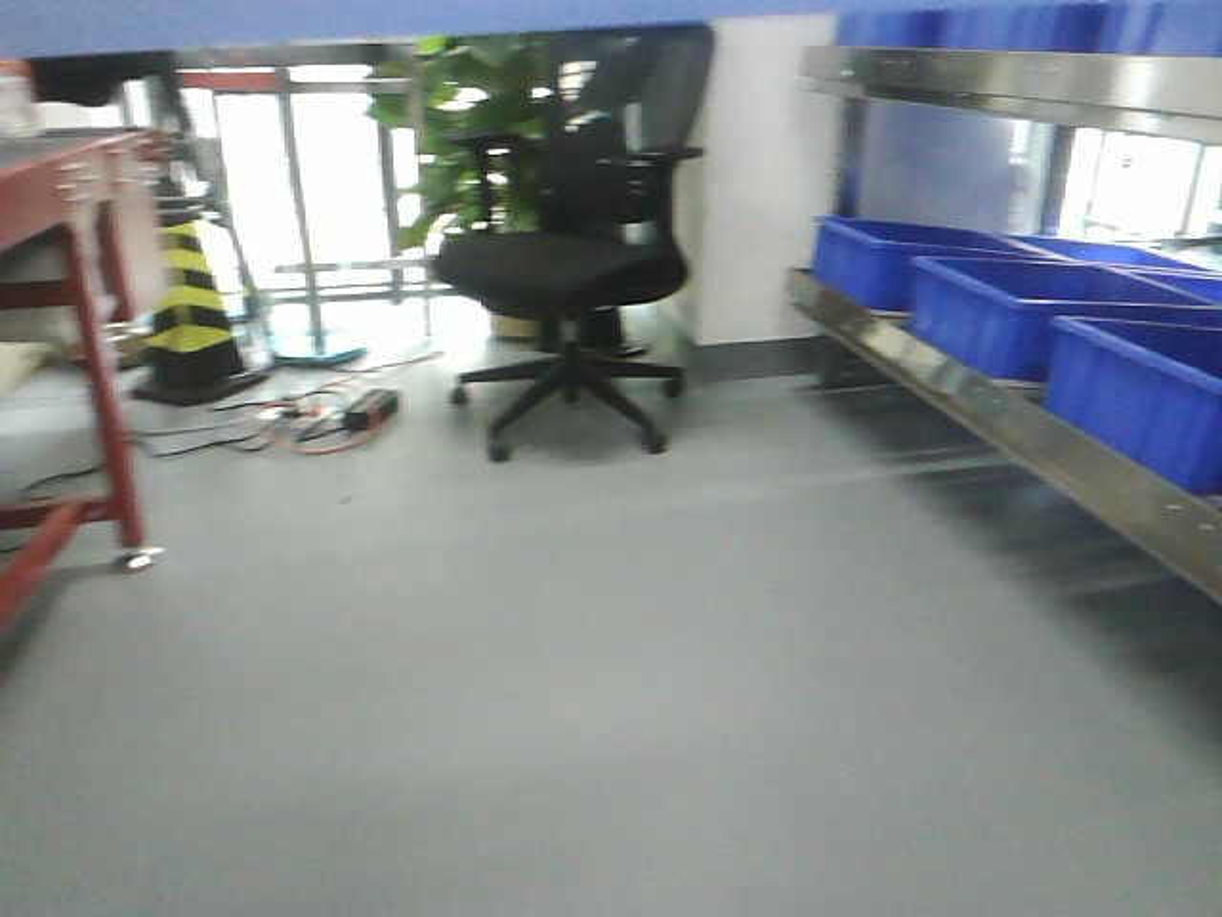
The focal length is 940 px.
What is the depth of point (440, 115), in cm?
303.3
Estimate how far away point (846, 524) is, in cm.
195.5
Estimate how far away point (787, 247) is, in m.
2.605
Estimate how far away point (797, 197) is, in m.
2.569
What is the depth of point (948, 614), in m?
1.656
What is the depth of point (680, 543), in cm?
188.7
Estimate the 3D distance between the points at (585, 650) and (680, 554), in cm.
34.0
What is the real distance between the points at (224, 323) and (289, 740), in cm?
167.4
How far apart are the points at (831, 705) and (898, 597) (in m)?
0.336
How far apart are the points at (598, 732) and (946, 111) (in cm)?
203.9
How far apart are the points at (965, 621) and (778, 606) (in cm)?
32.0
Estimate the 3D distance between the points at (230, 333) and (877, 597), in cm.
200.3
